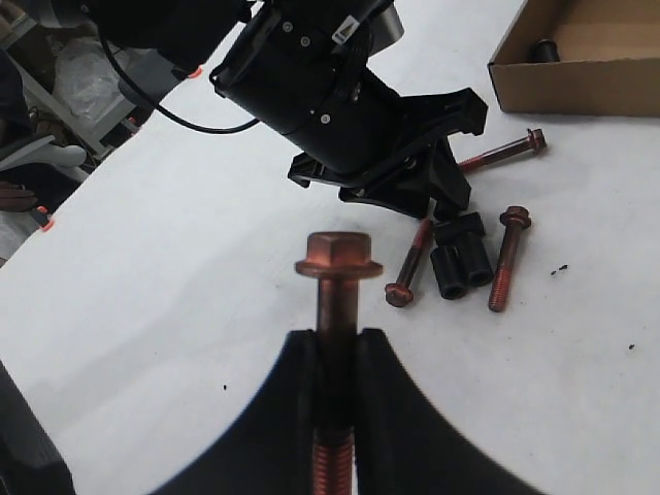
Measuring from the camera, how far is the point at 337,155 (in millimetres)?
300

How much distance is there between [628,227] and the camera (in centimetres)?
31.7

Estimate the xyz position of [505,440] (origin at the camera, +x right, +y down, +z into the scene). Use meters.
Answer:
(0.091, 0.115, 0.274)

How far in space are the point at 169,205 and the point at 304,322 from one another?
0.872 ft

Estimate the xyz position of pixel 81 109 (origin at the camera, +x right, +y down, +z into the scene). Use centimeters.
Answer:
(-114.1, -52.2, 227.4)

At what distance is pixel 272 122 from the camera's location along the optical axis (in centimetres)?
28.0

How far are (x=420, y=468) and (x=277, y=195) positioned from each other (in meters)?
0.437

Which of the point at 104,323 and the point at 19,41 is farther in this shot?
the point at 19,41

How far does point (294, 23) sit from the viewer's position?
25.2 centimetres

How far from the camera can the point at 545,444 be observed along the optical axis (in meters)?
0.265

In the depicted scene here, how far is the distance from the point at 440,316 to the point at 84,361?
0.336m

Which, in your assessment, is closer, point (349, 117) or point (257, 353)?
point (349, 117)

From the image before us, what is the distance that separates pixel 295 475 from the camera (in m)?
0.063

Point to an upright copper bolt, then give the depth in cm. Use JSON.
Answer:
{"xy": [336, 262], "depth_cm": 10.7}

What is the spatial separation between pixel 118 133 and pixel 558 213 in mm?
2420

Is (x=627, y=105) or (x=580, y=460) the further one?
(x=627, y=105)

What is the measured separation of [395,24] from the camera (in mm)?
308

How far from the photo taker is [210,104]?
2.222 feet
